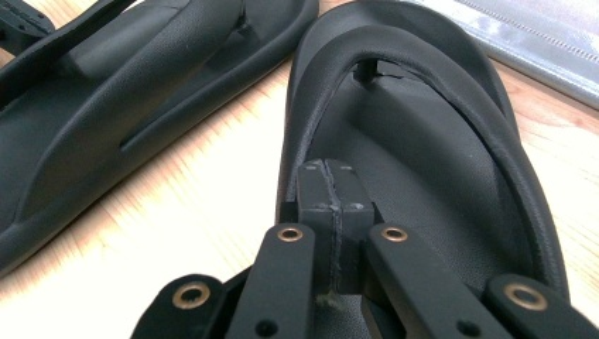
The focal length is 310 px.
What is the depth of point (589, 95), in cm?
15.8
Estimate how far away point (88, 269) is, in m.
0.16
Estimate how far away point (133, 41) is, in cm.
19.9
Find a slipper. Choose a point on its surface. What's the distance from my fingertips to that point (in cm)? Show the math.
Where the fingertips would meet: at (323, 187), depth ≈ 11.2 cm
Slipper: at (115, 84), depth ≈ 13.9 cm
Ahead = object depth - fingertip depth = 13.9 - 11.2 = 2.7 cm
Right of the fingertips ≈ -9.3 cm
Down from the fingertips ≈ -4.5 cm
Distance = sqrt(ahead^2 + right^2 + down^2) = sqrt(2.7^2 + (-9.3)^2 + (-4.5)^2) = 10.7 cm
